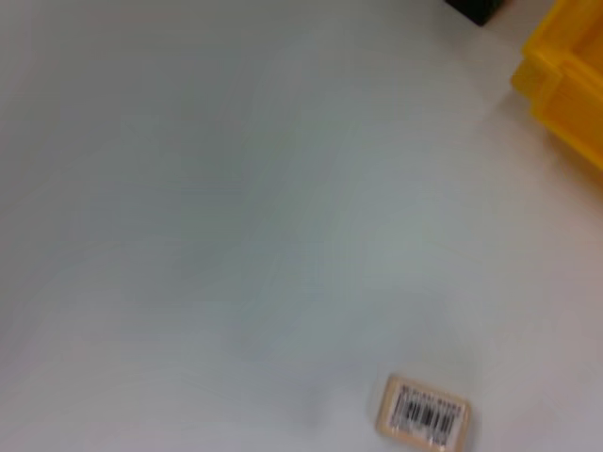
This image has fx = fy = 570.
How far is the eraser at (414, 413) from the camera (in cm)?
21.3
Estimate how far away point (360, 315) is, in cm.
24.3
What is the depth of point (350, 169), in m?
0.26
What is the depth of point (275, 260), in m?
0.25
